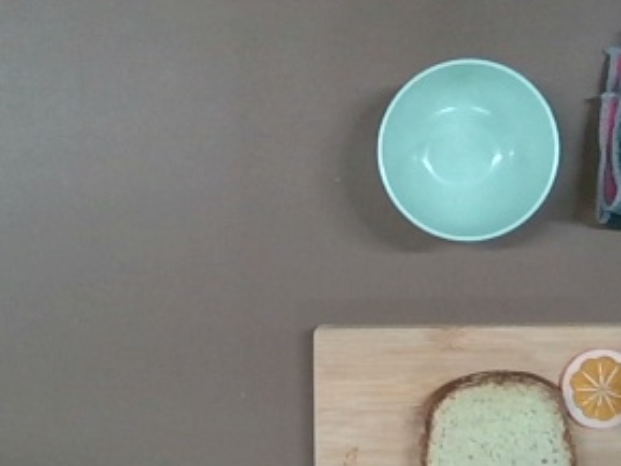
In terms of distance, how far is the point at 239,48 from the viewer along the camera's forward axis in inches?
23.92

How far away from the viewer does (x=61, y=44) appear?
2.026ft

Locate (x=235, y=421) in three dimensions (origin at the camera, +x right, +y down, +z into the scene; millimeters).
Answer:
(-55, 141, 619)

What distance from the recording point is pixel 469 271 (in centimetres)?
60.1

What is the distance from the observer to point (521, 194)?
558 mm

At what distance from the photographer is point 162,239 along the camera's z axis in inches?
24.33

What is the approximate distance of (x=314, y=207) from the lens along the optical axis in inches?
23.94

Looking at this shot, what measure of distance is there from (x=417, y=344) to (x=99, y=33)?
1.060 ft

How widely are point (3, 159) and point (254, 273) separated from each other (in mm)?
204

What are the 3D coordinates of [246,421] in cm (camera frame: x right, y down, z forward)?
(-4.7, 14.1, 61.9)

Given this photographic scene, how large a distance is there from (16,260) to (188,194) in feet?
0.455

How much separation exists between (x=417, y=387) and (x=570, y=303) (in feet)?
0.416

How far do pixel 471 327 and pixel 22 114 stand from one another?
363mm

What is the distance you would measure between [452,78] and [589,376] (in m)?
0.232

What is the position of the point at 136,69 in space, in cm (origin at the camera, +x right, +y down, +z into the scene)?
(-12.6, -11.9, 61.4)

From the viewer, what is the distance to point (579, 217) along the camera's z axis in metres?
0.593

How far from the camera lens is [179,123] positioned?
61.3 centimetres

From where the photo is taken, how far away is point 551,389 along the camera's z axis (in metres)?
0.586
